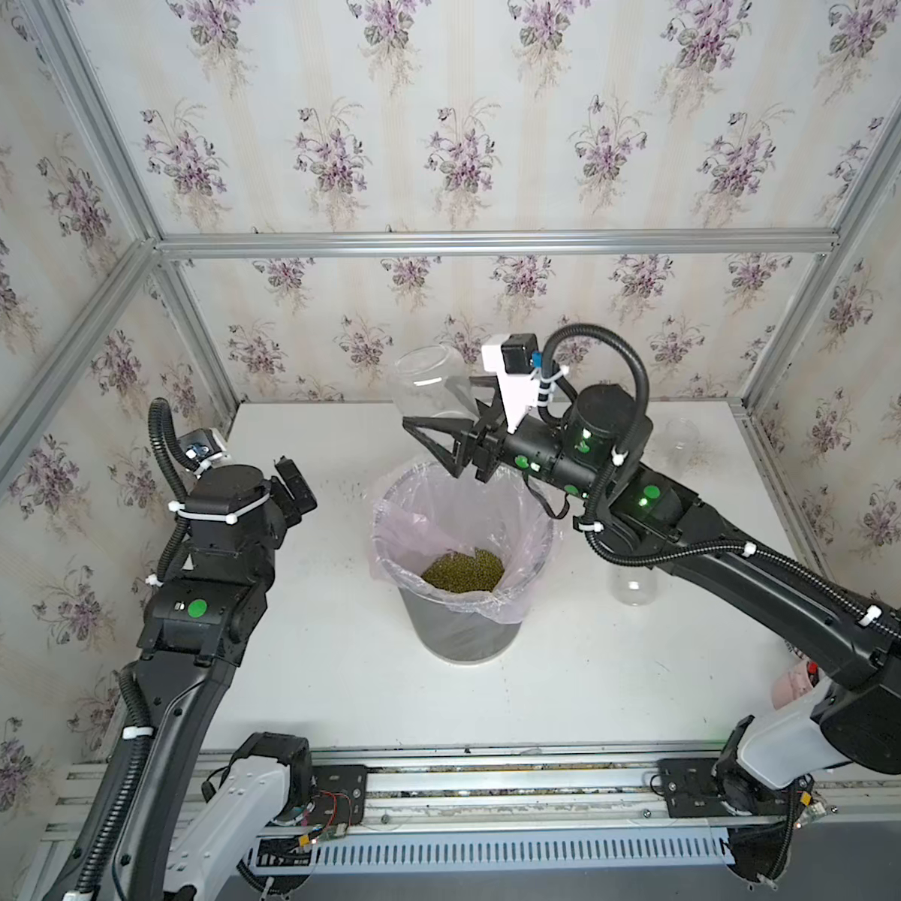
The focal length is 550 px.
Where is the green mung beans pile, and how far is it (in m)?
(477, 570), 0.925 m
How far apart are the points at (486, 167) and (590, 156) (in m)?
0.172
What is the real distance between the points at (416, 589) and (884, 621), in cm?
45.9
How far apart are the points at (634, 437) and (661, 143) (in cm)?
66.0
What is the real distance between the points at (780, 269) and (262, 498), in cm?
101.9
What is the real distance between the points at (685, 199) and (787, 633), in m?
0.774
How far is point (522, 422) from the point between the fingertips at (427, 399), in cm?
11.3
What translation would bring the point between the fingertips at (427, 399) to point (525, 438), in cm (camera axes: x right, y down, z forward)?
10.2, 4.4, -4.9
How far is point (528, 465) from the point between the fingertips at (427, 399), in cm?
13.5
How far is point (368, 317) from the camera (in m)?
1.117
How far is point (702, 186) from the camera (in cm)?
93.1
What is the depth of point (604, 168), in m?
0.915
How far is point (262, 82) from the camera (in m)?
0.804
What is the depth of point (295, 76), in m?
0.798
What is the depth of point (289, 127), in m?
0.850
